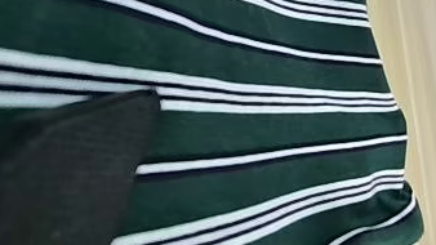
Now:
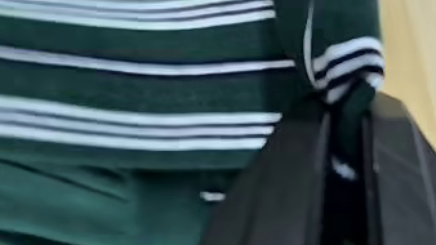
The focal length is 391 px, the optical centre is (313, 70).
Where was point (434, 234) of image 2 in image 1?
on the gripper
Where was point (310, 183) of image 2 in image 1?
on the gripper
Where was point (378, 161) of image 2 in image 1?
on the gripper
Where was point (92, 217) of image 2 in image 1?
out of view
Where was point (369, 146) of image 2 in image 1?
on the gripper
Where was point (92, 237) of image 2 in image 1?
out of view
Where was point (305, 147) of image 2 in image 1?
on the gripper
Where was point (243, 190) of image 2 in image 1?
on the gripper
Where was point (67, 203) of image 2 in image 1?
out of view
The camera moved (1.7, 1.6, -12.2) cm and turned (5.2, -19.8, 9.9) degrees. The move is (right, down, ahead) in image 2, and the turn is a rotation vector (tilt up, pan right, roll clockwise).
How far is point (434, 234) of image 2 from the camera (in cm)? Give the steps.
Match in image 1: it moves with the camera, so can't triangulate
Depth by eye ≈ 5.8 cm
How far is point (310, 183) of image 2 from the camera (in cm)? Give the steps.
Match in image 1: it moves with the camera, so can't triangulate
Depth by eye ≈ 6.3 cm
